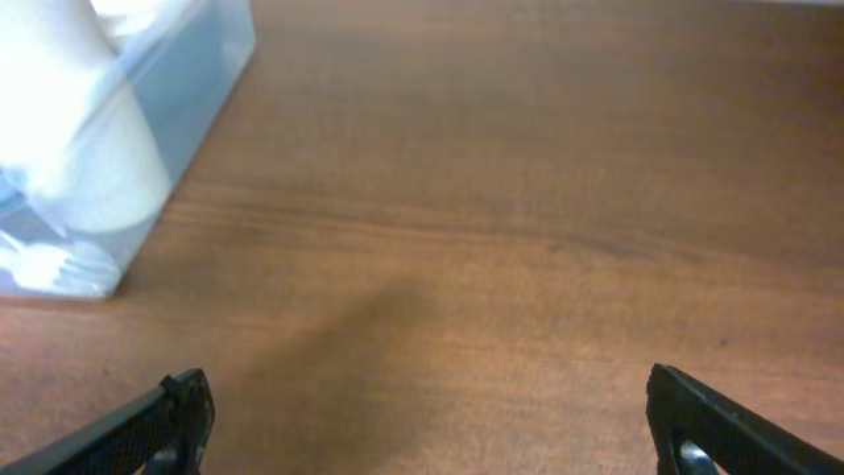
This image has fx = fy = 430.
Q1. how far forward must the claw go to be level with the white plastic fork
(in cm)
A1. 11.7 centimetres

Q2. In which lateral direction, left or right, does the white plastic fork sit relative to the gripper?
A2. left

